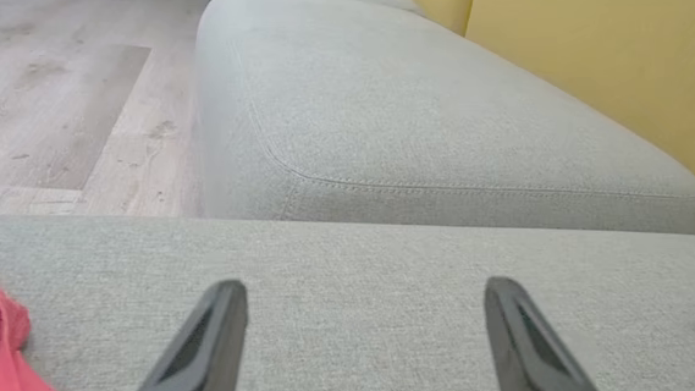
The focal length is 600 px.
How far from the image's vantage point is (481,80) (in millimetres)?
850

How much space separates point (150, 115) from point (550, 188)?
121.6 cm

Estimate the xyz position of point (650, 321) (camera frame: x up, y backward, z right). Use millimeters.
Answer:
(-66, -302, 159)

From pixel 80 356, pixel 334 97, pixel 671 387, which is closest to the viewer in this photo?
pixel 80 356

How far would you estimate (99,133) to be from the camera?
1.417 metres

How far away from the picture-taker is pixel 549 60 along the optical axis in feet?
3.872

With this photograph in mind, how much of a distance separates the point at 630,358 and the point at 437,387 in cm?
10.2

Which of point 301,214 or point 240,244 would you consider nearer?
point 240,244

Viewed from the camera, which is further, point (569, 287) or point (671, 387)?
point (569, 287)

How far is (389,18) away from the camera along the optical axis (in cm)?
122.7

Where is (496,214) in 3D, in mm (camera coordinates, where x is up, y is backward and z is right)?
(-19, -587, 148)

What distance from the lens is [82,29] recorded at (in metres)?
2.320

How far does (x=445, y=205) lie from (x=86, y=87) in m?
1.424

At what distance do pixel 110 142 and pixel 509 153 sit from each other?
40.44 inches

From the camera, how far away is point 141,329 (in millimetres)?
246

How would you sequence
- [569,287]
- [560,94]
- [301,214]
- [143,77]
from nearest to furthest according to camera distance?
[569,287] → [301,214] → [560,94] → [143,77]

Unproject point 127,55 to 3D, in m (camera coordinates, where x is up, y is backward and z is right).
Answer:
(0.466, -2.066, -0.735)

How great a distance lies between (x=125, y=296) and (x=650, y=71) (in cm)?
86.7

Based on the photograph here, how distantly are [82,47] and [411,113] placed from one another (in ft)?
5.819

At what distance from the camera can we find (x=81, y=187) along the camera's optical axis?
3.823 ft

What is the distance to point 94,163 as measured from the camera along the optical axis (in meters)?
1.267

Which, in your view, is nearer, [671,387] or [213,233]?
[671,387]

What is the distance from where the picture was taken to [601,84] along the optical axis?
100.3cm
